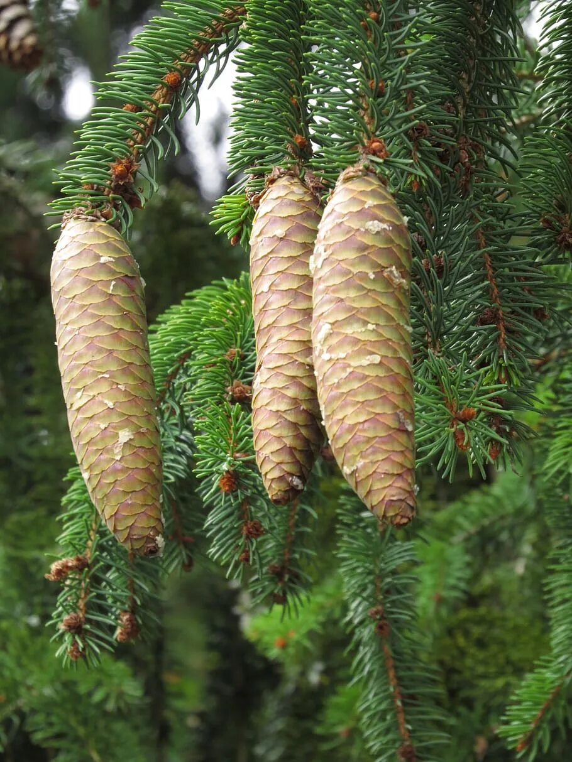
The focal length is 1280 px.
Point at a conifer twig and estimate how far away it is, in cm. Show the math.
Location: (158, 103)
Edge pixels: (106, 194), (231, 7)
Apparent size = √((231 − 106)² + (194 − 7)²) = 225 px
Actual size ≈ 7.8 cm
Depth = focal length × actual size ÷ apparent size = 1280 × 7.8 ÷ 225 = 44.4 cm
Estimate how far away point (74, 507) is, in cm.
52.4
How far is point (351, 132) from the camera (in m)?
0.39
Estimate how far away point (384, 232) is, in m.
0.38
